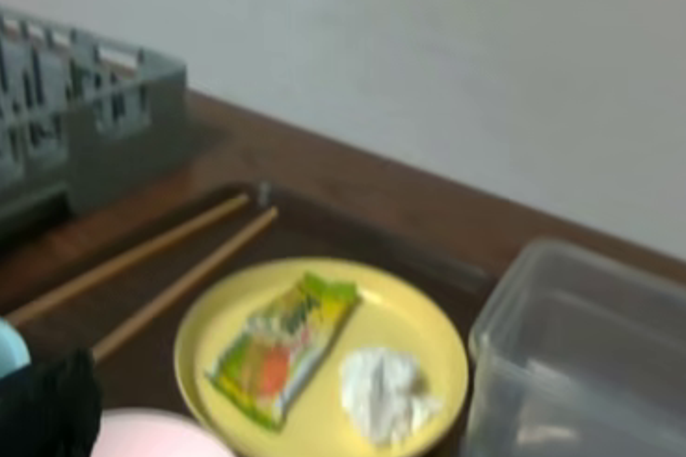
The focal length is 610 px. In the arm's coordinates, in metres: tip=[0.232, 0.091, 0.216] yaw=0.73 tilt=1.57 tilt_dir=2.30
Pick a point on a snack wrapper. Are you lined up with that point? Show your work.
Snack wrapper: at (264, 368)
Going straight down, the gripper lands: below the picture
Offset right in the picture ≈ -0.054 m
Offset up in the picture ≈ 0.217 m
Picture right, in the arm's axes = (cos(yaw), sin(yaw)) = (cos(0.73), sin(0.73)) = (0.745, 0.667)
Picture up, in the arm's axes = (-sin(yaw), cos(yaw)) = (-0.667, 0.745)
Move = offset right * picture right + offset up * picture up = -0.054 * (0.745, 0.667) + 0.217 * (-0.667, 0.745) = (-0.185, 0.126) m
Goal = tip + move = (0.232, 0.091) + (-0.185, 0.126) = (0.047, 0.217) m
Distance to move = sqrt((-0.185)^2 + 0.126^2) = 0.224 m
Lined up (within 0.02 m)? 0.224 >= 0.02, so no
